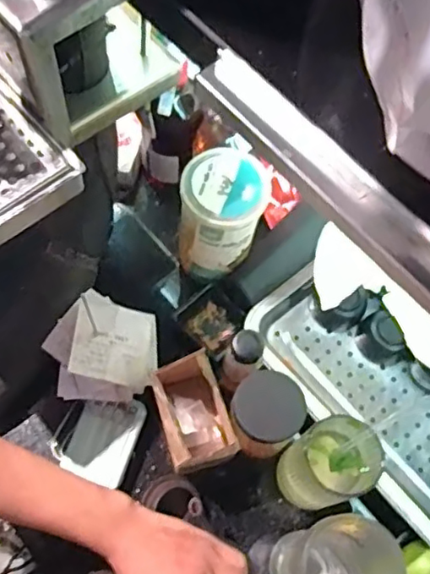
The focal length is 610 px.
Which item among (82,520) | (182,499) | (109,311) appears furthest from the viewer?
(109,311)

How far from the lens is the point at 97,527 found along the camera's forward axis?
19.39 inches

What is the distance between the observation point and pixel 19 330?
2.093 ft

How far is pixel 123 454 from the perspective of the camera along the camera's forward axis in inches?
23.89

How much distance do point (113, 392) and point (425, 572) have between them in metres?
0.347

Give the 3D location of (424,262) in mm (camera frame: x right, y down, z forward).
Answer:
(134, -15, 400)

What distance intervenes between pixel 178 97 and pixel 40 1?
0.244m

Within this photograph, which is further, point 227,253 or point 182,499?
point 227,253

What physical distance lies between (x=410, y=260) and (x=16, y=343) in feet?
1.372

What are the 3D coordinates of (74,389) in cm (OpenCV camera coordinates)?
(-14.5, 10.6, 61.3)

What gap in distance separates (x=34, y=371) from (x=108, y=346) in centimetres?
9.5

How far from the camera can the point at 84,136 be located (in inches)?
21.69

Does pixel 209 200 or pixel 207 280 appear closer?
pixel 209 200

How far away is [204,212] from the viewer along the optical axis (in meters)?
0.593

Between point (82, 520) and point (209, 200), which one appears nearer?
point (82, 520)

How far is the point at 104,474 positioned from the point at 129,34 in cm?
42.1

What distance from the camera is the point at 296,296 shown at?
2.246 ft

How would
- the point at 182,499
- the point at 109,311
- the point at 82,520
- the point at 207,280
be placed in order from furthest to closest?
the point at 207,280 > the point at 109,311 > the point at 182,499 > the point at 82,520

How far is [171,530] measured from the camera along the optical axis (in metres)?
0.515

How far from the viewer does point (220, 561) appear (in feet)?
1.620

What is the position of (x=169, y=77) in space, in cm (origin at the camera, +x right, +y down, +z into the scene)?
(-4.4, -19.7, 58.0)

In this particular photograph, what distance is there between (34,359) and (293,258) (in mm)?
308

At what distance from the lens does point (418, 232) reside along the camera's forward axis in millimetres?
391
